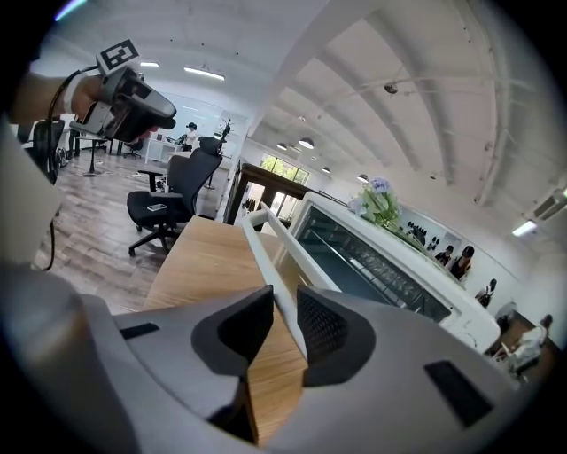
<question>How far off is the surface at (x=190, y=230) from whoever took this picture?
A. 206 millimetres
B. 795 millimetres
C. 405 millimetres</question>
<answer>C. 405 millimetres</answer>
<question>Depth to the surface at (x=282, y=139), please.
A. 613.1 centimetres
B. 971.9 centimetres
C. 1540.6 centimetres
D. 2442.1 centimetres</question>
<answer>A. 613.1 centimetres</answer>
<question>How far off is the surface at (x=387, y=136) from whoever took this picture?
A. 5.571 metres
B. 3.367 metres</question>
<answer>B. 3.367 metres</answer>
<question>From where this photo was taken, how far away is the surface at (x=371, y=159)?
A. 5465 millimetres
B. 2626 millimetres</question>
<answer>A. 5465 millimetres</answer>
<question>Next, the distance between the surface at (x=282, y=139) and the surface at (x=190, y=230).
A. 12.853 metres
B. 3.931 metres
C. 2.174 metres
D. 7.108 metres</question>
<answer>D. 7.108 metres</answer>
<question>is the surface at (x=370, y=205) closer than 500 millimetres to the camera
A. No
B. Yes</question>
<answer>B. Yes</answer>
